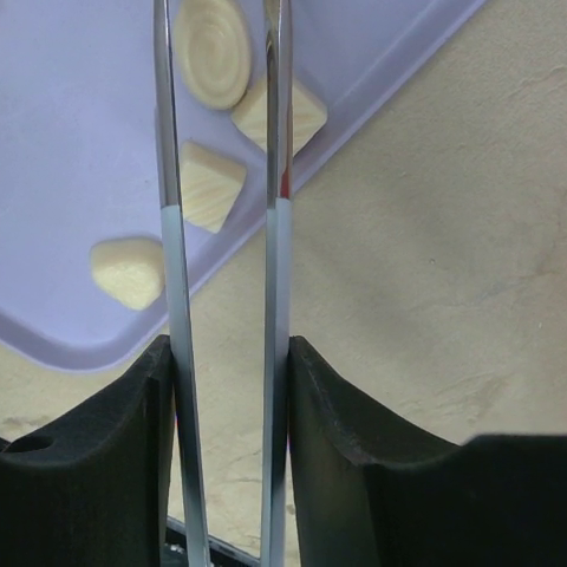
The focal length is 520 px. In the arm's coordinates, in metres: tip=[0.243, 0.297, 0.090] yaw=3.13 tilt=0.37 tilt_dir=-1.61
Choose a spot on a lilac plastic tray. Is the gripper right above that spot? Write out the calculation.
Lilac plastic tray: at (34, 188)
Going straight down, the gripper lands at: (231, 249)
Offset right in the picture: about -0.077 m
Offset up in the picture: about 0.022 m
Picture right, in the arm's axes = (cos(yaw), sin(yaw)) = (cos(3.13), sin(3.13)) = (-1.000, 0.012)
Picture up, in the arm's axes = (-sin(yaw), cos(yaw)) = (-0.012, -1.000)
Move = offset right * picture right + offset up * picture up = -0.077 * (-1.000, 0.012) + 0.022 * (-0.012, -1.000) = (0.077, -0.023) m
Goal = tip + move = (0.243, 0.297) + (0.077, -0.023) = (0.320, 0.274) m
Length of the move = sqrt(0.077^2 + (-0.023)^2) = 0.080 m
Lined up (within 0.02 m)? 0.080 >= 0.02, so no
